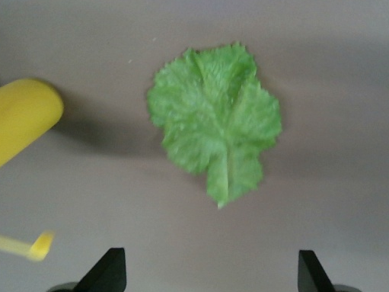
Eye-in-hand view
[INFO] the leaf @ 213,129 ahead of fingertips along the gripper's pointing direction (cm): 11.2
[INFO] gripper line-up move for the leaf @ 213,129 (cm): 0.7 left, 6.5 up
